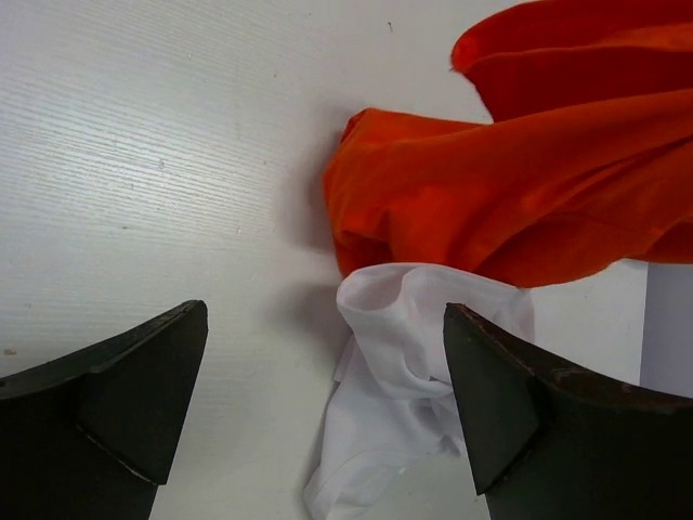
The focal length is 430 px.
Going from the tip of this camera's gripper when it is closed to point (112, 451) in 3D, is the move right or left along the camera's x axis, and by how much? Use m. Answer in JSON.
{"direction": "left", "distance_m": 0.043}

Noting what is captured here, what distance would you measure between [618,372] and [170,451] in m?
0.737

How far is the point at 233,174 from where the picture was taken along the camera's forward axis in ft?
1.077

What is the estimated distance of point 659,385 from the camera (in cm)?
70.7

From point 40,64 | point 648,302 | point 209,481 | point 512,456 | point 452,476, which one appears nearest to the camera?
point 512,456

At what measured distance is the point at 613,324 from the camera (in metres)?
0.648

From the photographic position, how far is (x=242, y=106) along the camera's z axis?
0.331 meters

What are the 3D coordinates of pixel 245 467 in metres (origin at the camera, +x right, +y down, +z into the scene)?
(-0.075, 0.163, 0.339)

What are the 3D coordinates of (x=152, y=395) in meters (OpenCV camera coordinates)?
(-0.048, 0.034, 0.108)

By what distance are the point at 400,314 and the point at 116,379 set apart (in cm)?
19.8

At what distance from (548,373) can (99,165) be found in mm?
294

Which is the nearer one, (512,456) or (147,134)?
(512,456)

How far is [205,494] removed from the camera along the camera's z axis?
0.322 meters

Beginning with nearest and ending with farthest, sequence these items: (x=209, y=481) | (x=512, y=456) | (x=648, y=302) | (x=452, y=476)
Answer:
(x=512, y=456) < (x=209, y=481) < (x=452, y=476) < (x=648, y=302)

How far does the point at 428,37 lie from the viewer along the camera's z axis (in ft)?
1.415

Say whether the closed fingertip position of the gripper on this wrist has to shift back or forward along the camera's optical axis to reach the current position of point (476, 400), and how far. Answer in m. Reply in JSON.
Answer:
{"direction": "back", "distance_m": 0.036}

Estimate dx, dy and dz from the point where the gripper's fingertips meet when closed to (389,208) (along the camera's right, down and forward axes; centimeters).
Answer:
(3.9, -5.3, 12.9)

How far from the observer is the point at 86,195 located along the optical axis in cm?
27.7

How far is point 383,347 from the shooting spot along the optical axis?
0.961 ft

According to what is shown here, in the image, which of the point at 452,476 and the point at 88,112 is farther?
the point at 452,476

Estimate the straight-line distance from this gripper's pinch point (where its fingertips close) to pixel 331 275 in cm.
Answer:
22.8

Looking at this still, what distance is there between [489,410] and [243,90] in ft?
1.004

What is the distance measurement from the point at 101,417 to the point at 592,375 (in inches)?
3.91

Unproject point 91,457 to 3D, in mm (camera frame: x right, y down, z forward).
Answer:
(-48, 38, 82)

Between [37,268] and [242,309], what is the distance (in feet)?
0.451

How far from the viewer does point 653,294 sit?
72.8cm

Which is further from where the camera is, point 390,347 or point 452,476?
point 452,476
